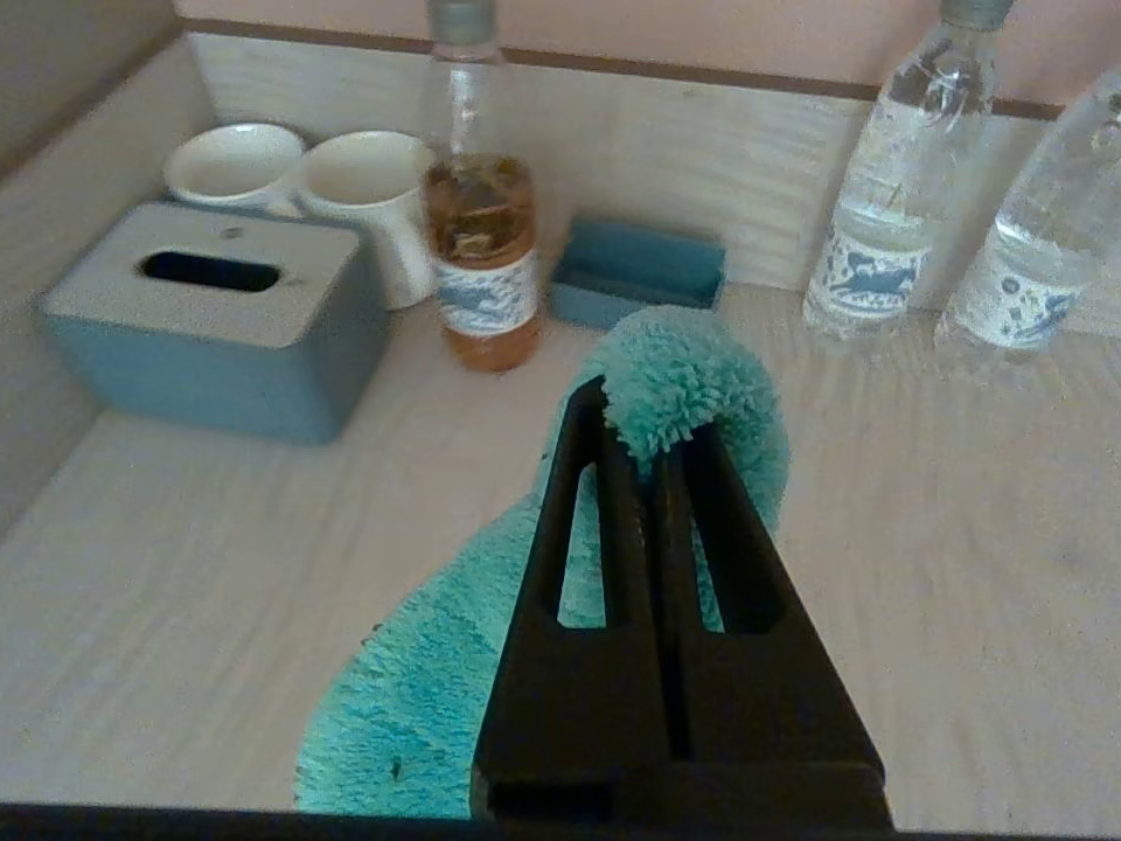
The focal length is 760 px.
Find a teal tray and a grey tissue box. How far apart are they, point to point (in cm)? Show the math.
Teal tray: pixel (633, 275), depth ≈ 52.6 cm
Grey tissue box: pixel (213, 315), depth ≈ 41.5 cm
Difference in the image plane ≈ 24.5 cm
Depth difference = 52.6 − 41.5 = 11.1 cm
Distance = √(difference in the image plane² + depth difference²) = √(24.5² + 11.1²) = 26.9 cm
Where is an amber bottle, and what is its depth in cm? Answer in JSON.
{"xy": [482, 247], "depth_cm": 43.0}
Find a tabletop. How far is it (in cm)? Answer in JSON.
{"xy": [1044, 561], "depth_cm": 41.4}
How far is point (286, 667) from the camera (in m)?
0.381
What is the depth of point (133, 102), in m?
0.465
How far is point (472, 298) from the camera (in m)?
0.452
